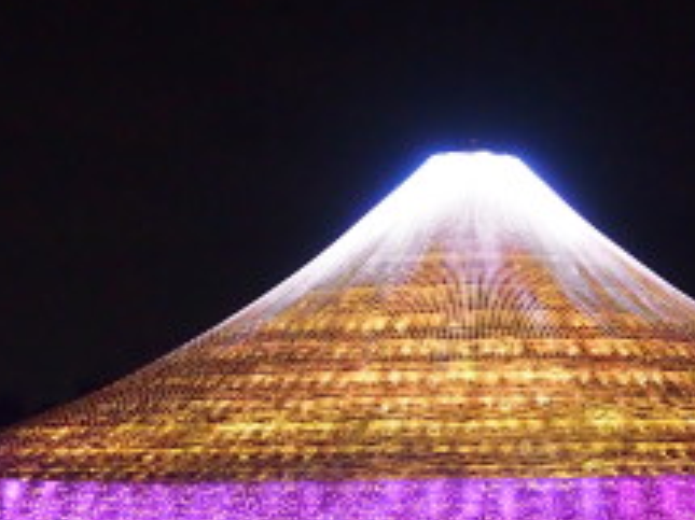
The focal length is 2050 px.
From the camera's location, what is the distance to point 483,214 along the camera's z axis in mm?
34812

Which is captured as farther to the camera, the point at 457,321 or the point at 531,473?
the point at 457,321

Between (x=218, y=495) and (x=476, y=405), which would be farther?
(x=476, y=405)

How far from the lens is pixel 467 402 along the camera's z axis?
95.1ft

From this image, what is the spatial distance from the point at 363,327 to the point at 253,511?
11.7 meters

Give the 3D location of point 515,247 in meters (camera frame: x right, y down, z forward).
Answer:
(2.78, -0.21, 33.82)

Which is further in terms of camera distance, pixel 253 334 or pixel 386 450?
pixel 253 334

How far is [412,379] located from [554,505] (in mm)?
9212

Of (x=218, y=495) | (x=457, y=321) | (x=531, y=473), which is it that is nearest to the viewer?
(x=218, y=495)

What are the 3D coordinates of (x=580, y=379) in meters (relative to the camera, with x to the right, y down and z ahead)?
(3.37, 1.73, 29.56)

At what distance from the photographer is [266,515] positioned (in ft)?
65.9

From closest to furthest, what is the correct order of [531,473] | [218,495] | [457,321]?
[218,495] < [531,473] < [457,321]

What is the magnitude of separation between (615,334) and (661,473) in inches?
211

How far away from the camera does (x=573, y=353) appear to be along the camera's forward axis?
3042cm

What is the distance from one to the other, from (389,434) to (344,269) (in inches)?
271

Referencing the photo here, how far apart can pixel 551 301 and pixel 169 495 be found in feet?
42.0

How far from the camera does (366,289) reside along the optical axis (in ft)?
109

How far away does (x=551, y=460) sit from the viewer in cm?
2668

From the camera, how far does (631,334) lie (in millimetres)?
31443

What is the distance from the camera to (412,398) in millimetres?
29196

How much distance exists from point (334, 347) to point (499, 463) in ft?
16.9

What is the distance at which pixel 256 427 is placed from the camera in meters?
28.8

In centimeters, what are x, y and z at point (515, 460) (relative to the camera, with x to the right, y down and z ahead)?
(220, 263, 2675)
